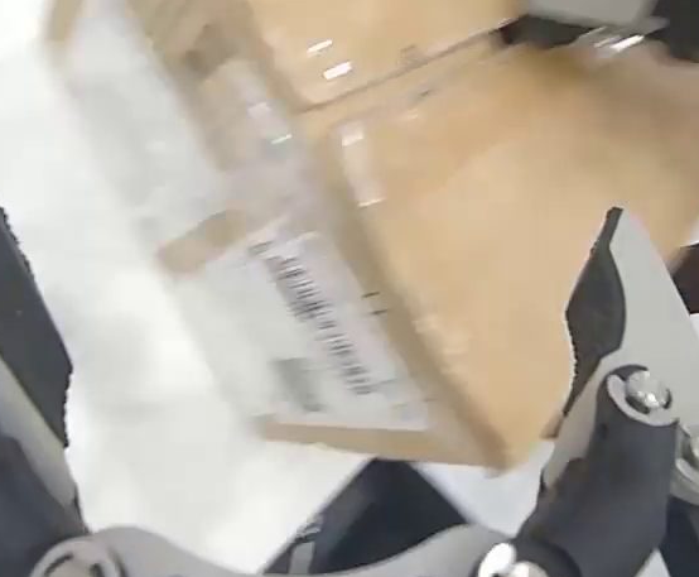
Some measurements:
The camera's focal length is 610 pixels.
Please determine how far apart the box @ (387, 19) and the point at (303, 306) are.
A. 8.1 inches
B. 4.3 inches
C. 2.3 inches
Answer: B
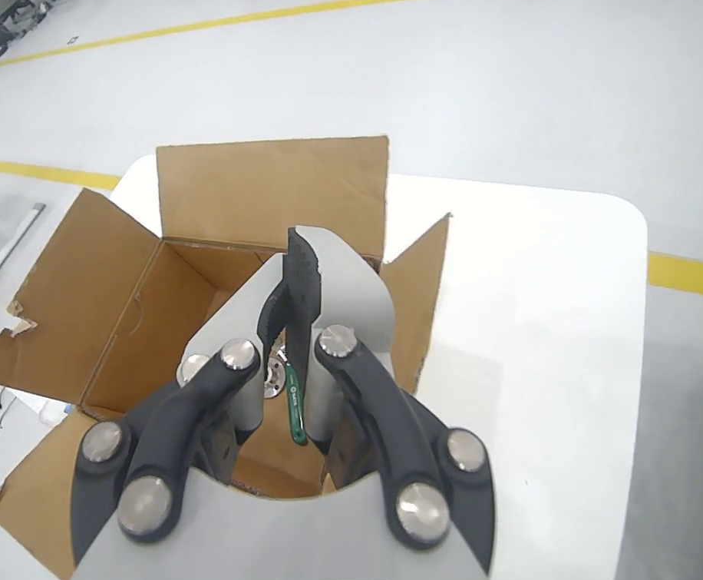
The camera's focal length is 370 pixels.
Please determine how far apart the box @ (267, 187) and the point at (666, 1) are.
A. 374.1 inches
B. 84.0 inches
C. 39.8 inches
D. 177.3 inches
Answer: B
